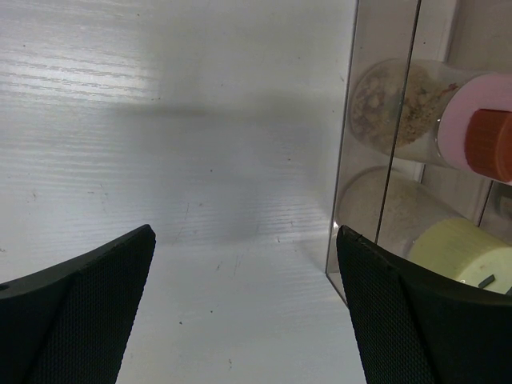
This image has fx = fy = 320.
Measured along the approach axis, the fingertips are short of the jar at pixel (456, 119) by 1.4 inches.
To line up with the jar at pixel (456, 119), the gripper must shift right.
